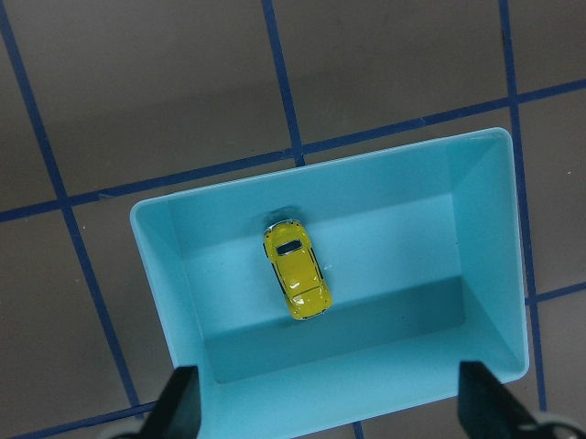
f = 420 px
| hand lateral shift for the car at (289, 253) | left by 18 mm |
